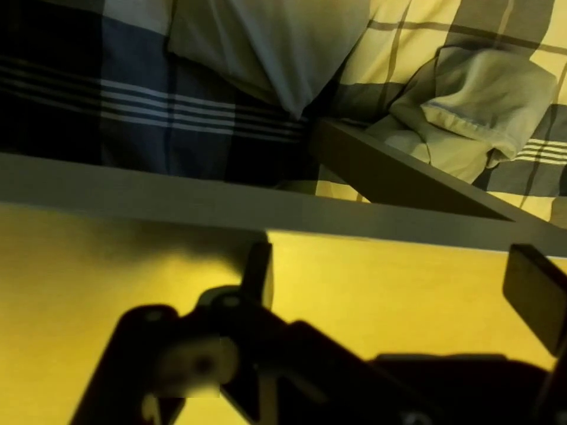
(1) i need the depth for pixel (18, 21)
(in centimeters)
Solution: 42.0cm, roughly.
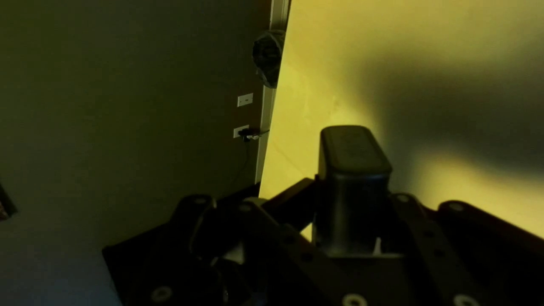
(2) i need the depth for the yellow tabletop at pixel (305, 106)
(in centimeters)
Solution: 25.4cm, roughly.
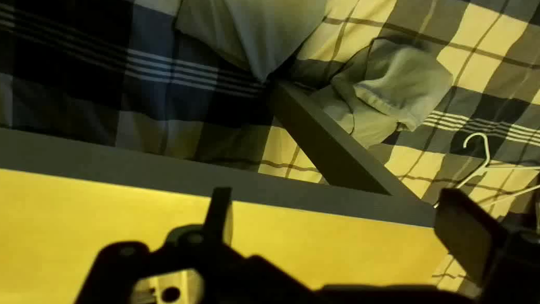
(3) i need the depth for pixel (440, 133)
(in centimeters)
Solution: 87.4cm, roughly.
